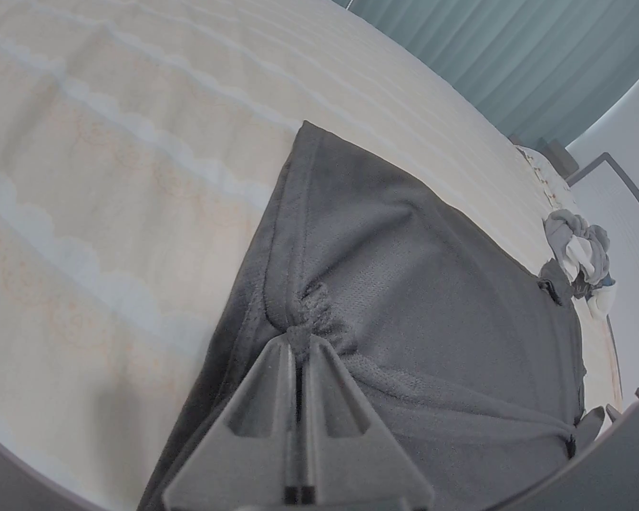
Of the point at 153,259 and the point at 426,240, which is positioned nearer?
the point at 153,259

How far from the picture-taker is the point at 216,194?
0.383 feet

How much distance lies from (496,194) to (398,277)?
36.9cm

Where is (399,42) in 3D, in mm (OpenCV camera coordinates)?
(501, -1200, 1069)

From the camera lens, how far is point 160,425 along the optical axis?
7.0 cm

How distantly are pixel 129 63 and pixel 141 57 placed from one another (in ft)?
0.04

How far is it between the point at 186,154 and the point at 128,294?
0.08 metres

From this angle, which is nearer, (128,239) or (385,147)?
(128,239)

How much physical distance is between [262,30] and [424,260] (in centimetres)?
33.3

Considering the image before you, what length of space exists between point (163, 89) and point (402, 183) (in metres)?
0.20

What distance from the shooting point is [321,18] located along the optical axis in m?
0.41

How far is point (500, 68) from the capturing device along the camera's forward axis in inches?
40.25

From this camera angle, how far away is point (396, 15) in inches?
37.37

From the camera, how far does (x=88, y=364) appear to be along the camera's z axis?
0.06 meters

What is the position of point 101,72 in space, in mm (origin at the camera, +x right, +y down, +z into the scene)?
(-147, -118, 98)

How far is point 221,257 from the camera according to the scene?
107mm

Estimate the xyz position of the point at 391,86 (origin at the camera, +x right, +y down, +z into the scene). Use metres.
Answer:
(0.134, -0.290, 0.362)

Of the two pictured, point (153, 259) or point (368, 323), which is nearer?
point (153, 259)

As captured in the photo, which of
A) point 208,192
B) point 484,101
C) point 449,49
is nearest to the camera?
point 208,192

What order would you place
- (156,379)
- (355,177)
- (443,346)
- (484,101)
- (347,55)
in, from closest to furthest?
(156,379)
(443,346)
(355,177)
(347,55)
(484,101)

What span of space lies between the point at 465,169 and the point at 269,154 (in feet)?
1.09

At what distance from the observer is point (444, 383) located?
13.5cm

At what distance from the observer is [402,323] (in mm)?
138
